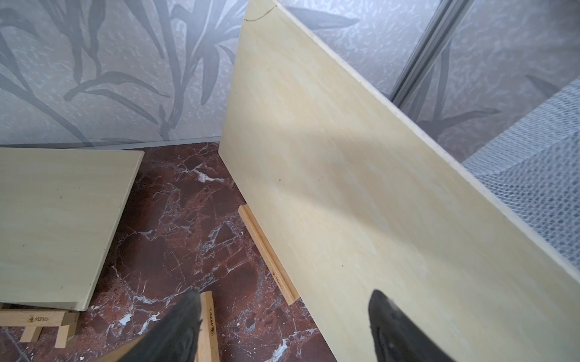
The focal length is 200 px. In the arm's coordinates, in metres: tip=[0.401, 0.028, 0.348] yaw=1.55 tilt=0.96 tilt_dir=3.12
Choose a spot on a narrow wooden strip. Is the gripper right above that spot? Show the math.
Narrow wooden strip: at (288, 290)
Spot straight below the gripper: (284, 301)
Offset right in the picture ≈ 0.008 m
Offset up in the picture ≈ 0.014 m
Picture right, in the arm's axes = (cos(yaw), sin(yaw)) = (cos(1.55), sin(1.55)) = (0.021, 1.000)
Picture up, in the arm's axes = (-sin(yaw), cos(yaw)) = (-1.000, 0.021)
Move = offset right * picture right + offset up * picture up = 0.008 * (0.021, 1.000) + 0.014 * (-1.000, 0.021) = (-0.014, 0.008) m
Goal = tip + move = (0.401, 0.028) + (-0.014, 0.008) = (0.387, 0.036) m
Distance to move = sqrt((-0.014)^2 + 0.008^2) = 0.016 m
Lined up (within 0.02 m)? 0.016 < 0.02, so yes
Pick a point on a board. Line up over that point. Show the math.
Board: at (373, 214)
Spot straight below the gripper: (284, 301)
Offset right in the picture ≈ 0.092 m
Offset up in the picture ≈ 0.073 m
Picture right, in the arm's axes = (cos(yaw), sin(yaw)) = (cos(1.55), sin(1.55)) = (0.021, 1.000)
Picture up, in the arm's axes = (-sin(yaw), cos(yaw)) = (-1.000, 0.021)
Move = offset right * picture right + offset up * picture up = 0.092 * (0.021, 1.000) + 0.073 * (-1.000, 0.021) = (-0.071, 0.094) m
Goal = tip + move = (0.401, 0.028) + (-0.071, 0.094) = (0.330, 0.122) m
Distance to move = sqrt((-0.071)^2 + 0.094^2) = 0.118 m
Lined up before moving (within 0.02 m)? 0.118 >= 0.02, so no
